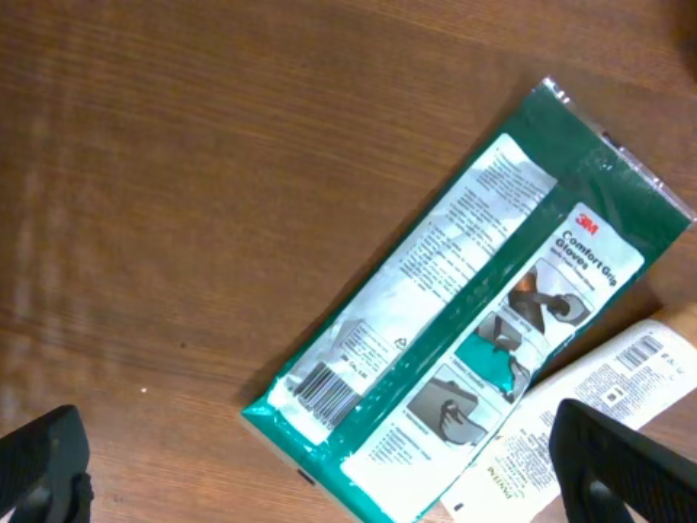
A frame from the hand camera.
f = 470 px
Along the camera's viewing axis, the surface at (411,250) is 32 centimeters out.
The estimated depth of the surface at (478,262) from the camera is 32 centimeters.
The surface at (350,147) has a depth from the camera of 32 centimeters.
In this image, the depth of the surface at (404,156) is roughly 33 centimeters.
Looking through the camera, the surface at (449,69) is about 33 centimeters away.
